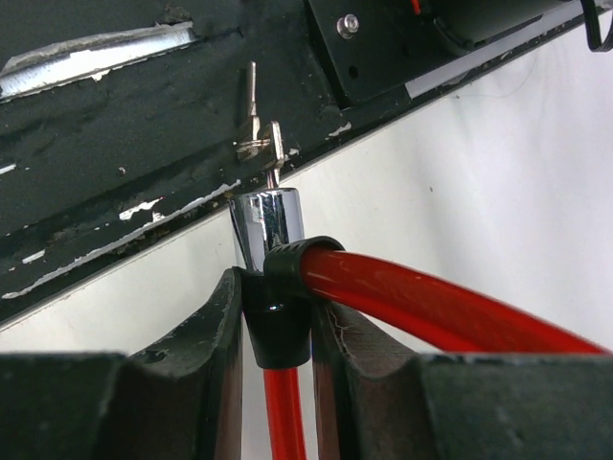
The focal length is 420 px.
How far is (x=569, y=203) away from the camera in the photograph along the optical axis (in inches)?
13.10

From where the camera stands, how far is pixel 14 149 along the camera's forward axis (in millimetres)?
133

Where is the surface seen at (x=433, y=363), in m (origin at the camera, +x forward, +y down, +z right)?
(0.037, 0.012, 0.011)

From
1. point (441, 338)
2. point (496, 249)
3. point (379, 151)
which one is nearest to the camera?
point (441, 338)

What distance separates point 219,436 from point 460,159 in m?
0.230

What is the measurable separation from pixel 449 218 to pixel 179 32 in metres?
0.181

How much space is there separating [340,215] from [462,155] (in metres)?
0.103

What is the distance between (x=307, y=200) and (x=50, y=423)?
0.172 metres

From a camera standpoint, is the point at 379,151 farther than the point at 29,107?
Yes

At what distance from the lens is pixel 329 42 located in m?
0.193

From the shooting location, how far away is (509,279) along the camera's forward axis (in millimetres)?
288

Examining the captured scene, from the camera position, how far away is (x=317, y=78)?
0.200m

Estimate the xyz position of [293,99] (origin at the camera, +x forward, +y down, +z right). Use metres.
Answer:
(0.192, -0.061, -0.006)

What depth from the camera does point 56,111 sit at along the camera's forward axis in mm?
139

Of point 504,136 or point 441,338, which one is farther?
point 504,136

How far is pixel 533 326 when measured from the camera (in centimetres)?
6.4

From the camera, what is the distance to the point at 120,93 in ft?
0.492

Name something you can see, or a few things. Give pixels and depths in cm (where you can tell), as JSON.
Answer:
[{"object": "key", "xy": [272, 157], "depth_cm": 18.3}, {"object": "red cable", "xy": [456, 312]}, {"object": "chrome cylinder", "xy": [265, 222], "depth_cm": 13.2}, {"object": "black rail", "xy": [72, 164], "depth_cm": 14.2}, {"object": "table", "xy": [552, 193], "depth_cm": 31.9}]
